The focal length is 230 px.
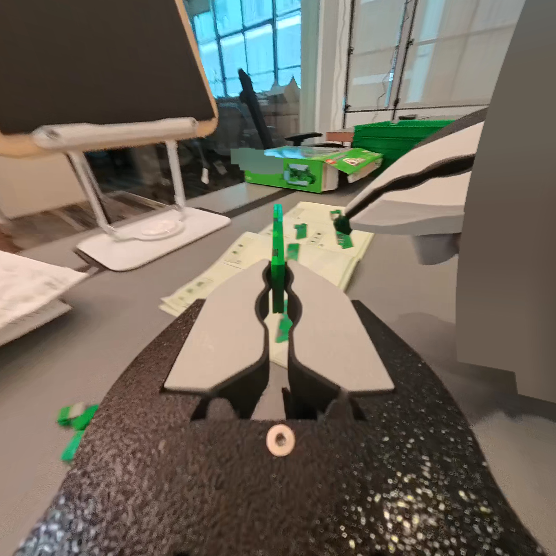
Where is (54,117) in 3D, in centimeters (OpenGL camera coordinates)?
(-25.9, 18.6, -27.0)

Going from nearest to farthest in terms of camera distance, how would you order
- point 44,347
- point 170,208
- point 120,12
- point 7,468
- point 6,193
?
point 7,468 < point 44,347 < point 120,12 < point 170,208 < point 6,193

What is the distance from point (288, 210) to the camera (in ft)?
1.641

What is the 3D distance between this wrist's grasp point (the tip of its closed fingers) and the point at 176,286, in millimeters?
201

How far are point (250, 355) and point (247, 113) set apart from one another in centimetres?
407.8

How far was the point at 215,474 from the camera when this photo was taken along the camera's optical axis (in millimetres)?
45

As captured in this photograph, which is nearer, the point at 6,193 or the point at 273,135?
the point at 6,193

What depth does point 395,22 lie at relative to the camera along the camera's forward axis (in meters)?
3.109

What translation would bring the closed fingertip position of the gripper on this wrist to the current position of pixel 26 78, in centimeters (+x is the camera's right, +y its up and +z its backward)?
(-27.3, 20.7, -10.9)

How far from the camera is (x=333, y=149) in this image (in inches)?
26.81

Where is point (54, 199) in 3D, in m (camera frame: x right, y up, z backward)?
(-2.710, 0.944, -2.823)

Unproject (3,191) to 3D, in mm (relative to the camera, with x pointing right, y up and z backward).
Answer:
(-2937, 926, -2492)

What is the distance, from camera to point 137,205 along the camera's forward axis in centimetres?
277.0

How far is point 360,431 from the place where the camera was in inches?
2.01

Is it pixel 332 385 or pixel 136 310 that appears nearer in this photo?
pixel 332 385

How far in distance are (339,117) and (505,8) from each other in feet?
6.609

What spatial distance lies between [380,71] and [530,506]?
4.797 metres

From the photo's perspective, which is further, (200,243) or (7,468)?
(200,243)

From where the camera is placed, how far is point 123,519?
0.129 feet

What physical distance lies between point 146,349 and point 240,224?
1.305 feet

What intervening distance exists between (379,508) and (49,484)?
0.200 meters

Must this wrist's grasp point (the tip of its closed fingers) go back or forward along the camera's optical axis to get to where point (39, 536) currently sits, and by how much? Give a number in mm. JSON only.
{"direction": "back", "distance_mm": 104}

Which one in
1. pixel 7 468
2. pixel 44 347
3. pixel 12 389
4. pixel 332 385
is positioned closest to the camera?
pixel 332 385

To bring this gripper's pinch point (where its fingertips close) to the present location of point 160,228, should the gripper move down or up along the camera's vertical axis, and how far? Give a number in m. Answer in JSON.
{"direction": "up", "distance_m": 0.081}

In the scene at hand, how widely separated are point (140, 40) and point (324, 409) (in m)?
0.498

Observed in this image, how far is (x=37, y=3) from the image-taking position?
25.5cm

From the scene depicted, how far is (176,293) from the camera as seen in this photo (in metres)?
0.283
